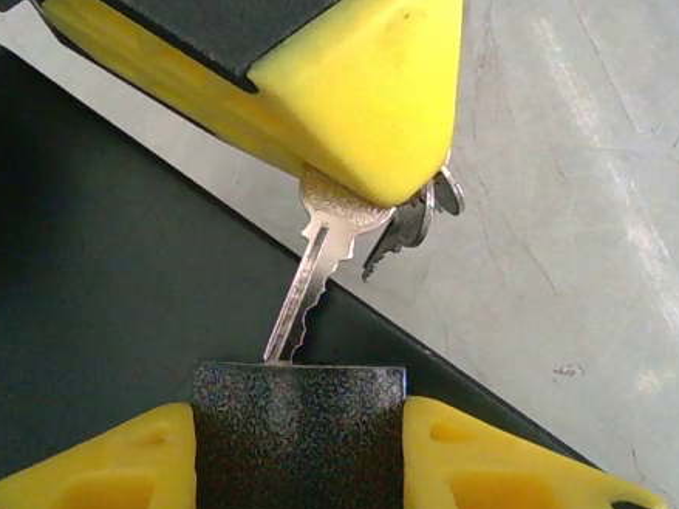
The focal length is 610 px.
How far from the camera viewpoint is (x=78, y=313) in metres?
0.11

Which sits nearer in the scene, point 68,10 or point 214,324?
point 68,10

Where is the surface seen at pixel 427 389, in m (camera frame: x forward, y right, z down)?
(0.103, 0.014, 0.022)

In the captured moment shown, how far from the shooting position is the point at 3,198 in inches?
4.44

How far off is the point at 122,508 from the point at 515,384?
0.22 m

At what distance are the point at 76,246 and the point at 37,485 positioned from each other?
5.5cm

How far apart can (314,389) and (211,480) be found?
19 millimetres

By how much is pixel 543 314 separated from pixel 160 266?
20.3cm

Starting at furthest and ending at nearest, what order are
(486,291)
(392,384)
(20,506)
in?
1. (486,291)
2. (392,384)
3. (20,506)

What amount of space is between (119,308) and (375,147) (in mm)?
56

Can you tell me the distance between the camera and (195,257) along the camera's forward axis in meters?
0.11

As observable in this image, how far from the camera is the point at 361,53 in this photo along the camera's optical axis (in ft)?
0.24

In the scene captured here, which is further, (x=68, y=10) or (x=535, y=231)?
(x=535, y=231)

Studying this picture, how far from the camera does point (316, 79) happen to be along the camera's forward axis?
70 millimetres

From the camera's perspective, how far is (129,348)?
10.7cm

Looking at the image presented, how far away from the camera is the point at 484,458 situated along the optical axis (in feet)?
0.25

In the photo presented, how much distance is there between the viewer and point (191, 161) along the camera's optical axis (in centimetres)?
29.2

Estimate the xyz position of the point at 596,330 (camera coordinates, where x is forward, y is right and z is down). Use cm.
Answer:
(26.9, 10.9, 3.2)

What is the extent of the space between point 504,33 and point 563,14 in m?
0.03

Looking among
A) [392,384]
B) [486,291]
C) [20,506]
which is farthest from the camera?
[486,291]

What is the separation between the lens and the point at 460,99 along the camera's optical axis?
0.951 feet

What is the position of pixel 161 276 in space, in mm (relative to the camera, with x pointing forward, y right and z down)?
(109, -32, 4)

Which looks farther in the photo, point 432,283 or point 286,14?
point 432,283
